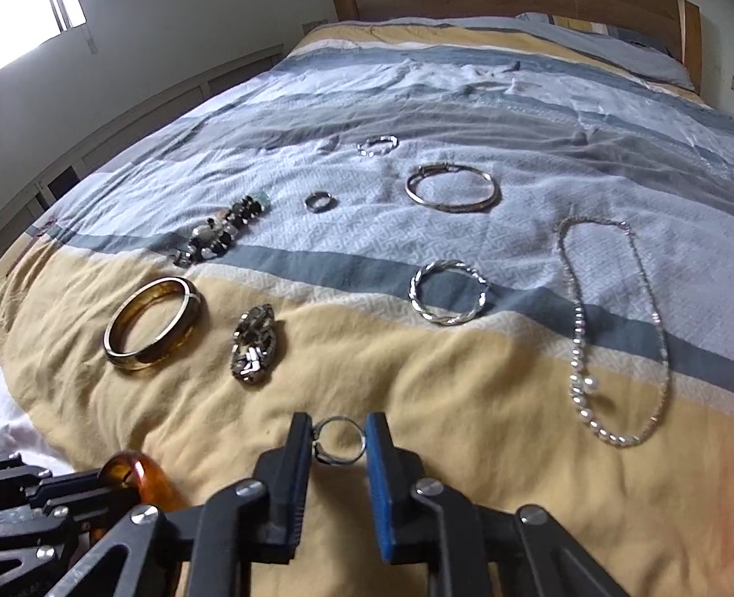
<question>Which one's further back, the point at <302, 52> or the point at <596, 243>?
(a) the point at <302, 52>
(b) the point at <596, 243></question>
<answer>a</answer>
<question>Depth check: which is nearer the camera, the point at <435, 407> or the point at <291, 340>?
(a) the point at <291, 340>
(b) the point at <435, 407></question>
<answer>b</answer>
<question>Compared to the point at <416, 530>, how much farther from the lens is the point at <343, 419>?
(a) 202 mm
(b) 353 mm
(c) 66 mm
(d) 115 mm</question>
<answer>c</answer>
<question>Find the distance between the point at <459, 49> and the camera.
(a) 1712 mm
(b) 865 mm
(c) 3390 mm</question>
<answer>b</answer>
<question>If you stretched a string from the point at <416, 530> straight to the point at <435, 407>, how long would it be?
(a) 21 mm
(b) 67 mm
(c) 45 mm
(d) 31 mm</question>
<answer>b</answer>
